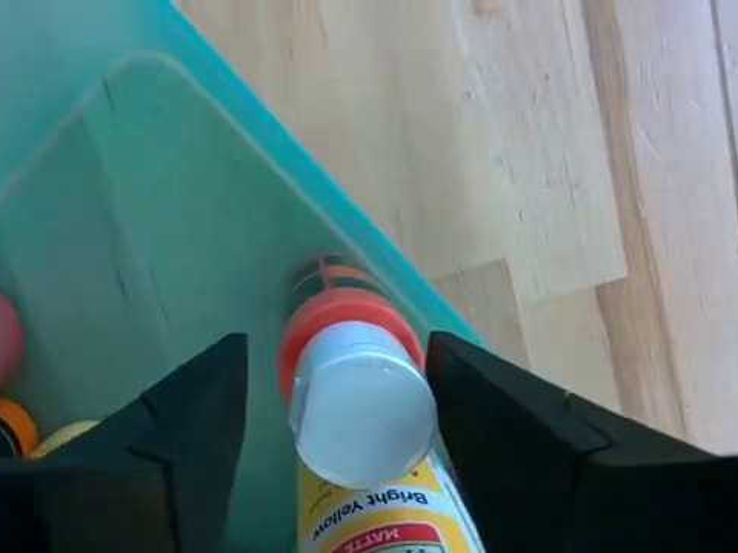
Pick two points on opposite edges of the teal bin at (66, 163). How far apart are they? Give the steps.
Real size ~ 14.6 cm
Opposite edges: (23, 403), (265, 109)
Apparent size = sqrt((265 - 23)**2 + (403 - 109)**2) = 381 px
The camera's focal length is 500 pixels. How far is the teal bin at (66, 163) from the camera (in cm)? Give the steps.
Depth = focal length * real size / apparent size = 500 * 14.6 / 381 = 19.2 cm
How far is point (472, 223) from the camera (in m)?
0.184
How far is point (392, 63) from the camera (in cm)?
17.4
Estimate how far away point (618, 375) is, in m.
0.195
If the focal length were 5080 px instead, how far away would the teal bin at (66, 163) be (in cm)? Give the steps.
Depth = focal length * real size / apparent size = 5080 * 14.6 / 381 = 194.7 cm
